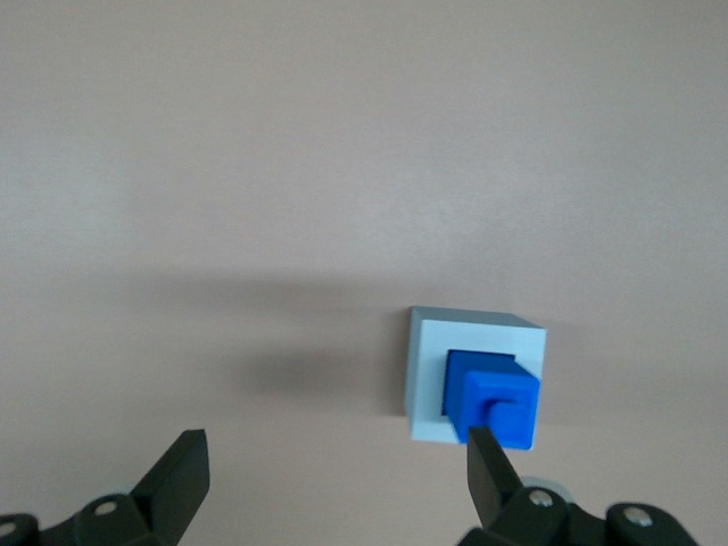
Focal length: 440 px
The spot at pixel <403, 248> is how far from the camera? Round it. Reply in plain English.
Relative to the camera, the spot at pixel <403, 248> sits at a depth of 39 centimetres.
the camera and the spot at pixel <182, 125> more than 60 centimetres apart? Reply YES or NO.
NO.
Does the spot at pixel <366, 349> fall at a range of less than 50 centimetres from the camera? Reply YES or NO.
YES.
